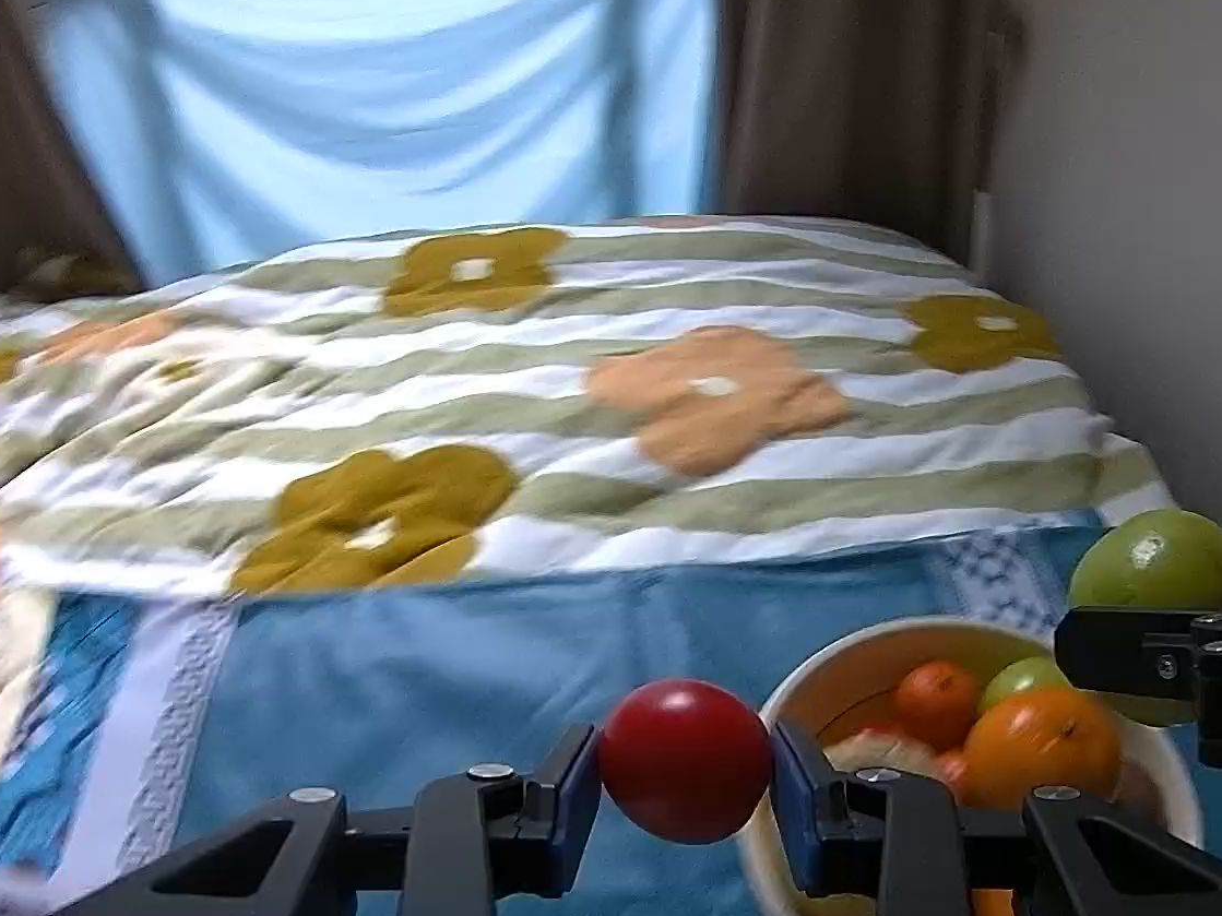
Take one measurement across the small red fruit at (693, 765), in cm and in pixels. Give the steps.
Real size ≈ 2.9 cm
Opposite edges: (609, 716), (758, 803)
Size in pixels = √((758 − 609)² + (803 − 716)²) = 173 px
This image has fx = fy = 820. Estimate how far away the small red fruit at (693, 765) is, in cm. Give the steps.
Depth = focal length × real size / size in pixels = 820 × 2.9 / 173 = 13.7 cm
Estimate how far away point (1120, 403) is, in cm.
109.7
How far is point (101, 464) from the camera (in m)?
0.818
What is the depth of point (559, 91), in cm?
135.4
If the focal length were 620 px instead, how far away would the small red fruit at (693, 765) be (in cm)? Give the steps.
Depth = focal length × real size / size in pixels = 620 × 2.9 / 173 = 10.4 cm
